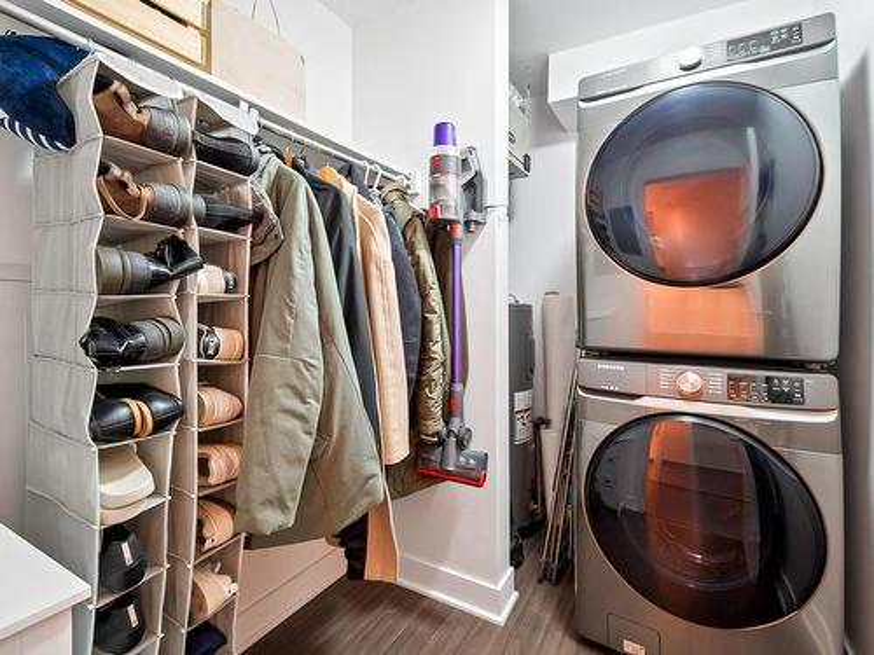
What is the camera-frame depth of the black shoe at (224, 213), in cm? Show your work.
Edge pixels: (193, 203), (255, 219)
Real size across the line of sight ~ 13.3 cm
Size in pixels = sqrt((255 - 193)**2 + (219 - 203)**2) = 64 px
Focal length ~ 430 px
Distance = focal length * real size / size in pixels = 430 * 13.3 / 64 = 89.4 cm
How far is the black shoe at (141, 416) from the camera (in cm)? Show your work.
Edge pixels: (90, 415), (183, 409)
Real size across the line of sight ~ 16.5 cm
Size in pixels = sqrt((183 - 90)**2 + (415 - 409)**2) = 93 px
Distance = focal length * real size / size in pixels = 430 * 16.5 / 93 = 76.3 cm
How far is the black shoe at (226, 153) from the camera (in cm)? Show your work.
Edge pixels: (194, 140), (259, 163)
Real size across the line of sight ~ 14.4 cm
Size in pixels = sqrt((259 - 194)**2 + (163 - 140)**2) = 69 px
Distance = focal length * real size / size in pixels = 430 * 14.4 / 69 = 89.7 cm
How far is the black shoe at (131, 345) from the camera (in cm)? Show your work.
Edge pixels: (79, 341), (183, 341)
Real size across the line of sight ~ 18.0 cm
Size in pixels = 183 - 79 = 104 px
Distance = focal length * real size / size in pixels = 430 * 18.0 / 104 = 74.4 cm
